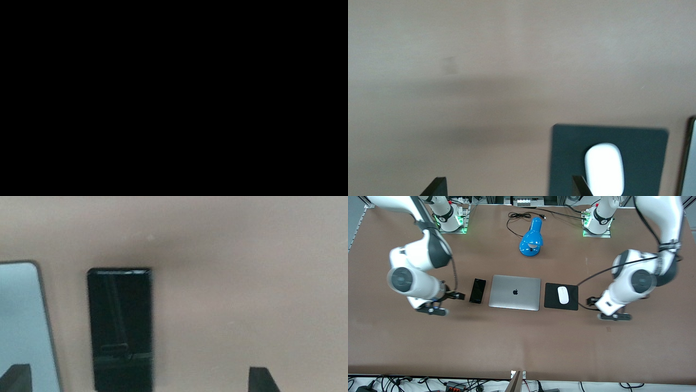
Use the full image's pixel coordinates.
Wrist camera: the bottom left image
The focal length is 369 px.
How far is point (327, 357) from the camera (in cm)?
43.8
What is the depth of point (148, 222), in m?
0.389
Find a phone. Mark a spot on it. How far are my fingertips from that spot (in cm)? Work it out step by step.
Where the fingertips would meet: pixel (144, 375), depth: about 16.4 cm
Phone: pixel (120, 330), depth: about 41.6 cm
Forward = object depth - fingertip depth = 41.6 - 16.4 = 25.2 cm
Right of the fingertips: about -4.4 cm
Down from the fingertips: about 4.1 cm
Total distance = sqrt(forward^2 + right^2 + down^2) = sqrt(25.2^2 + (-4.4)^2 + 4.1^2) = 25.9 cm
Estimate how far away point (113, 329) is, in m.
0.416
